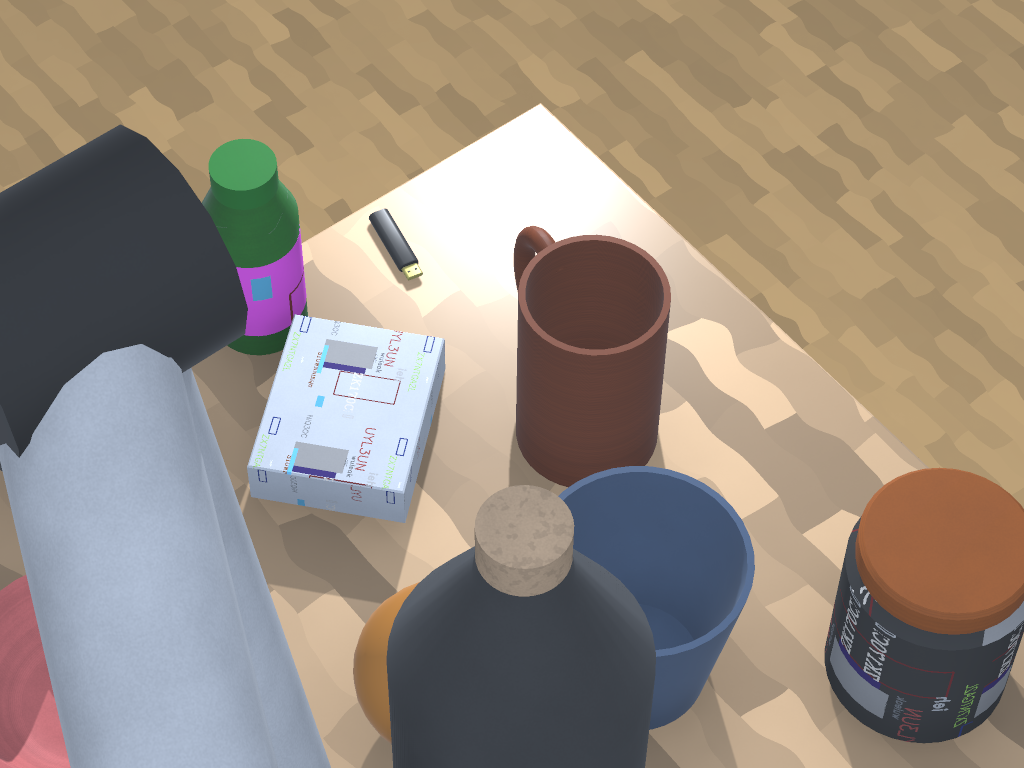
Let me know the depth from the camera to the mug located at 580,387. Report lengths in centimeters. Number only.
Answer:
108
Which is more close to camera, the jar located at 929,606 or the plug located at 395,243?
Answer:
jar
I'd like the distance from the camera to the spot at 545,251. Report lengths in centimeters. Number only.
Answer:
109
